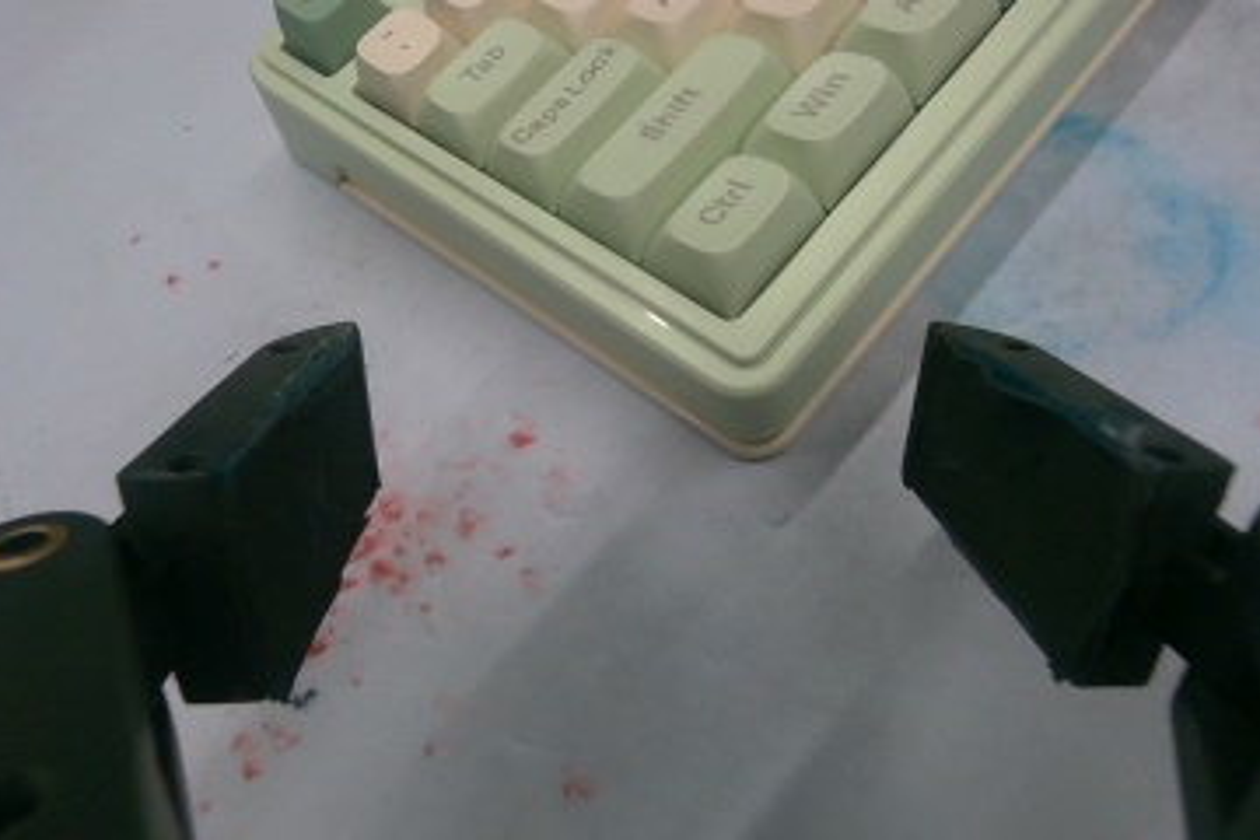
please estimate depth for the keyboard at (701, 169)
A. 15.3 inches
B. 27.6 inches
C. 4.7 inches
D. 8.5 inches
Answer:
C. 4.7 inches
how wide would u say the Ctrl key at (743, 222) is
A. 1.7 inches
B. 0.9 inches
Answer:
B. 0.9 inches
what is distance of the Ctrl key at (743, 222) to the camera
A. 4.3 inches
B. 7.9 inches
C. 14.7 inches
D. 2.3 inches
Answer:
A. 4.3 inches
